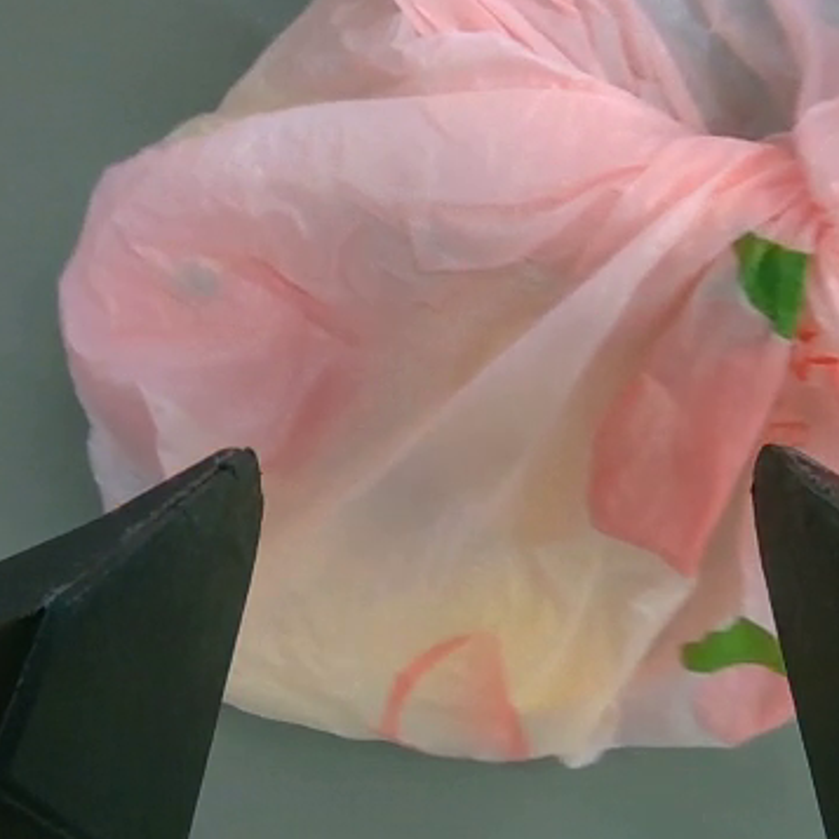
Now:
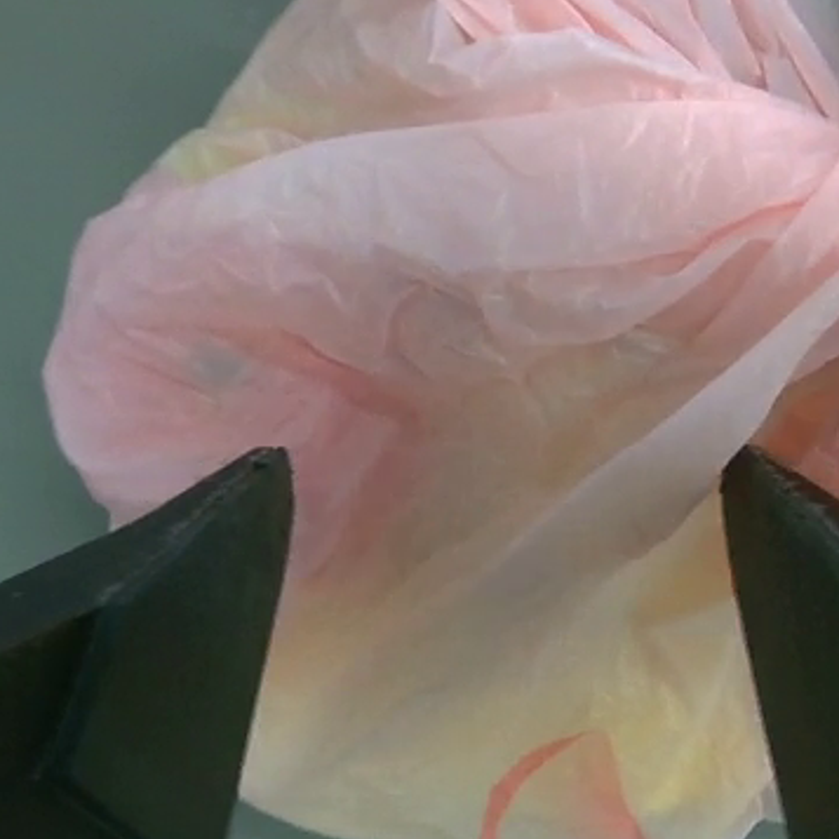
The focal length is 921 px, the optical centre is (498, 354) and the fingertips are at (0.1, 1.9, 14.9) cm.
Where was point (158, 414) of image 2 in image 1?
[149, 319]
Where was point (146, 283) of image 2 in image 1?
[154, 207]
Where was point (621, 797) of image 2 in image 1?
[504, 694]
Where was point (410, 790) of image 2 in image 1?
[328, 667]
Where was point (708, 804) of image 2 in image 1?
[573, 708]
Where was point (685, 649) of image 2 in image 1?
[560, 564]
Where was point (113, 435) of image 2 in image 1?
[112, 332]
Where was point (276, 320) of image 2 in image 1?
[251, 246]
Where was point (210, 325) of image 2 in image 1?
[200, 246]
